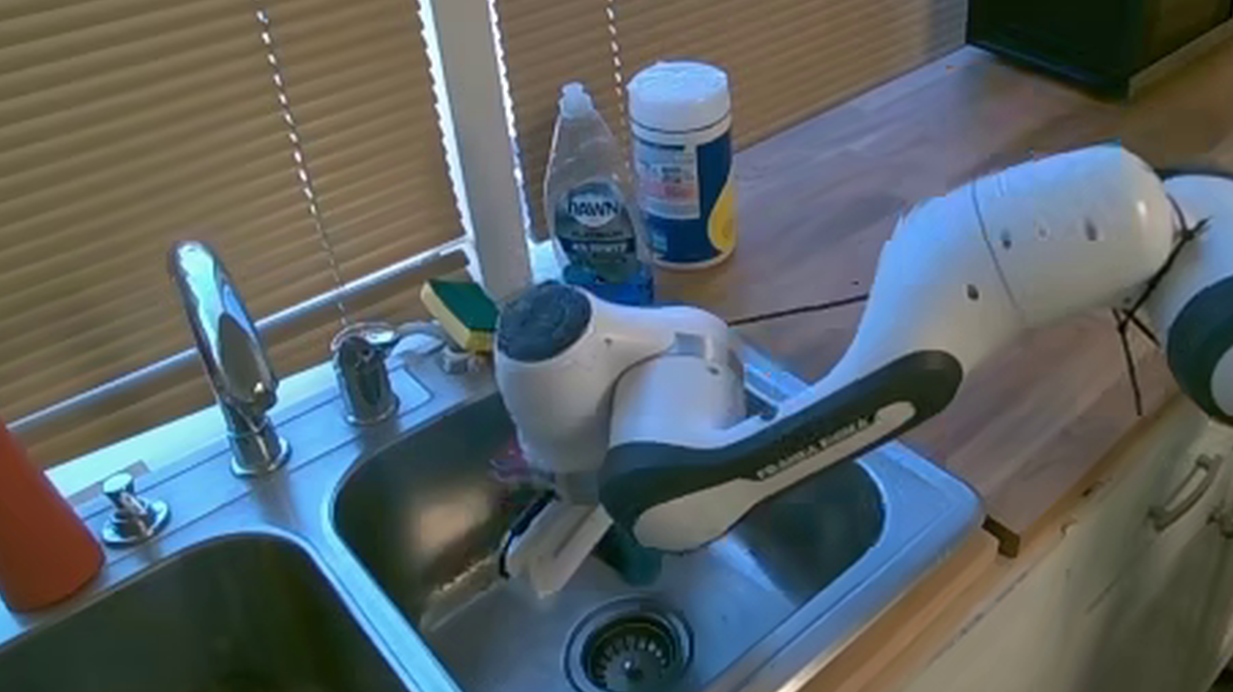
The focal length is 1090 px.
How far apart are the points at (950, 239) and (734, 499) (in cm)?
21.9
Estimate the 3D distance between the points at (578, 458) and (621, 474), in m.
0.109
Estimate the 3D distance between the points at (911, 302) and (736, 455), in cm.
14.8
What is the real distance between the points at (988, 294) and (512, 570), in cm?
43.1
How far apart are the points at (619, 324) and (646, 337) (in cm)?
2.2
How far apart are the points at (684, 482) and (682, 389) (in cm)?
6.9
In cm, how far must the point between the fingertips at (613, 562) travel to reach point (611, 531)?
6.9
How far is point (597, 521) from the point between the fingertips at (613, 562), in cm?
12.0
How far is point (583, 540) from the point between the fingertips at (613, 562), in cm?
12.3
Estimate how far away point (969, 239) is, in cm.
68.5
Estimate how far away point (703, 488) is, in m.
0.702
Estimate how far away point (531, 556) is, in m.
0.826
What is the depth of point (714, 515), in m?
0.715
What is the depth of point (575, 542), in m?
0.878
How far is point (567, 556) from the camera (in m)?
0.874
